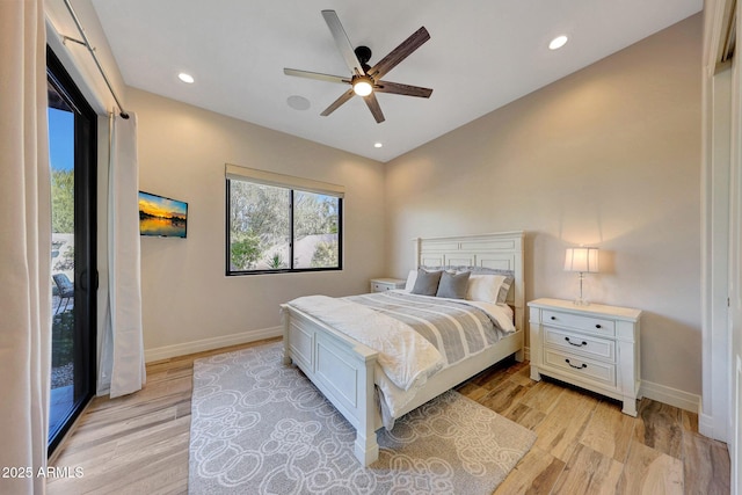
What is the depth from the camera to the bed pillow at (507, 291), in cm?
298.4
